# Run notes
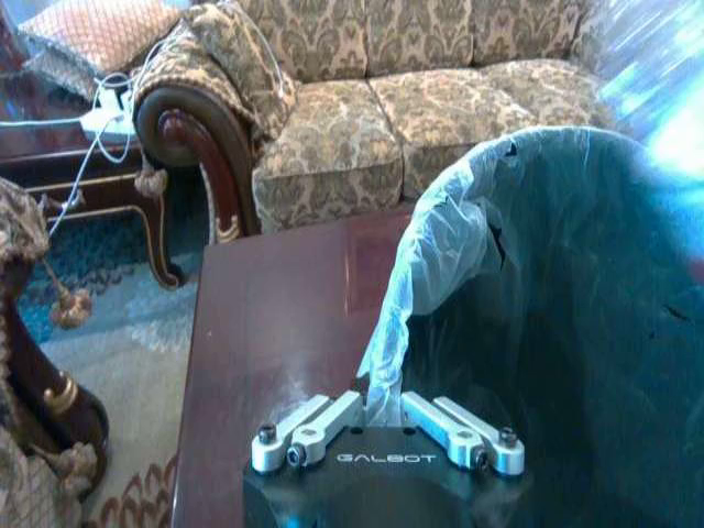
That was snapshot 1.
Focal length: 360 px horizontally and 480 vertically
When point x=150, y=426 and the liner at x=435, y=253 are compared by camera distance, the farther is point x=150, y=426.
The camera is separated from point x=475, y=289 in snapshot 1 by 10.0 in.
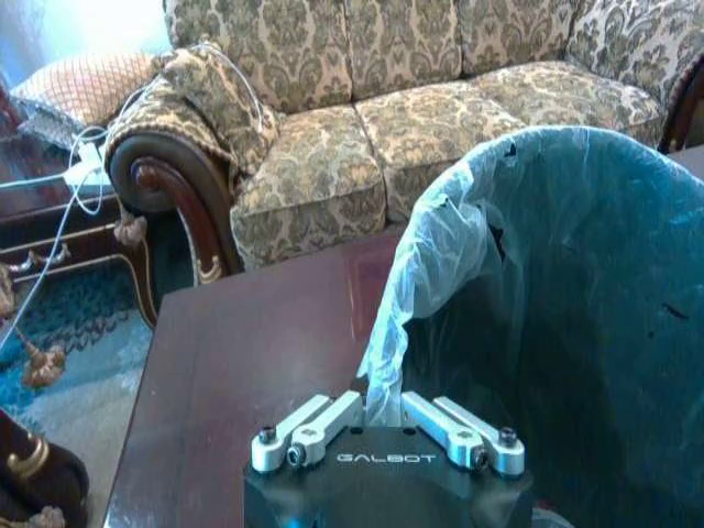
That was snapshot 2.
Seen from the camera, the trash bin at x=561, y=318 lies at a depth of 10.7 in.
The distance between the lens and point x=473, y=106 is 55.1 in.
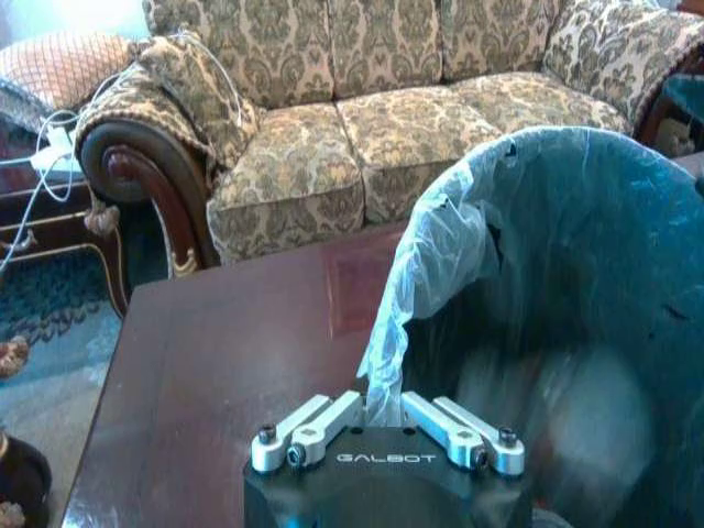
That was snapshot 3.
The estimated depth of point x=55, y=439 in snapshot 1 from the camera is 33.0 in.
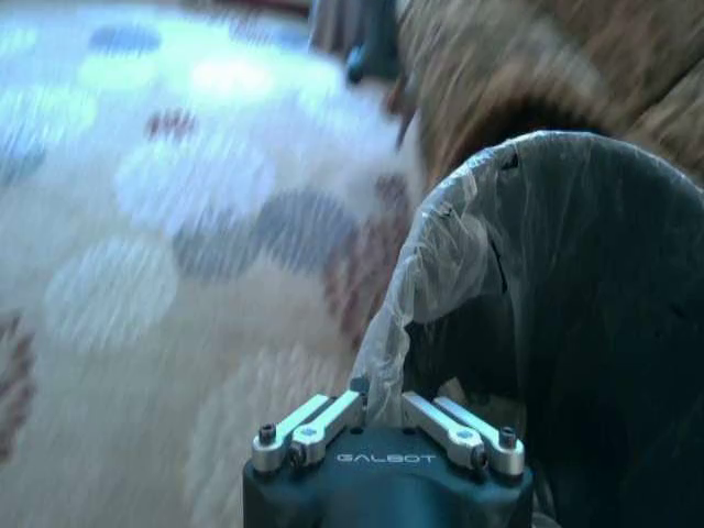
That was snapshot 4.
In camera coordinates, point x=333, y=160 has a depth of 41.7 in.
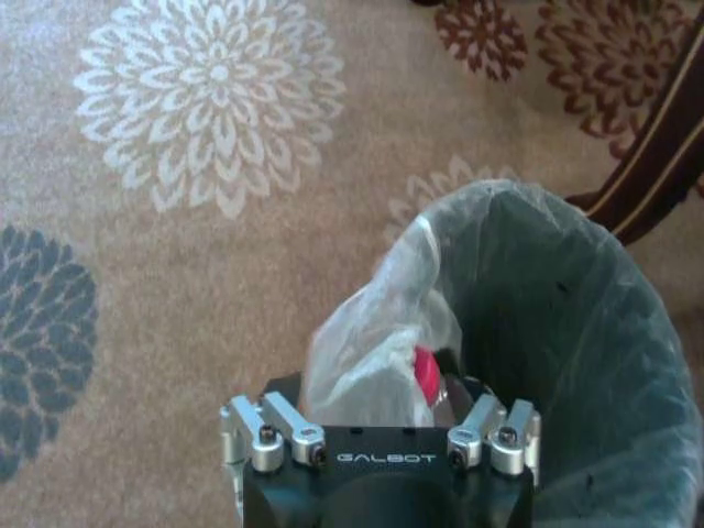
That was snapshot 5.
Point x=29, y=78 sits 22.3 in from the camera.
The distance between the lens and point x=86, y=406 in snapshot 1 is 36.7 in.
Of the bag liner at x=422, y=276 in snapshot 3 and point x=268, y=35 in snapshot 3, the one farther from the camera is point x=268, y=35 in snapshot 3.
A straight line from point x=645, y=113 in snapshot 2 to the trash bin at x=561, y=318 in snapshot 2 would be 55.3 in long.
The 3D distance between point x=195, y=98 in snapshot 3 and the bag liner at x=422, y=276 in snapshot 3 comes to 47.3 in.
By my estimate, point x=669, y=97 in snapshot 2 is 50.3 in from the camera.
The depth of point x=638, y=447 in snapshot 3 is 10.0 in.
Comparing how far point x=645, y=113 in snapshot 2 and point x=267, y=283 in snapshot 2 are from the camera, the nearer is point x=267, y=283 in snapshot 2.
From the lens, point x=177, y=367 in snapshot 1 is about 48.6 in away.
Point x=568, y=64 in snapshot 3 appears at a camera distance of 64.2 in.
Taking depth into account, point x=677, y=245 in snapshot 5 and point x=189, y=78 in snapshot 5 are 35.0 in apart.
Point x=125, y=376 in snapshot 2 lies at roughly 52.6 in from the camera.
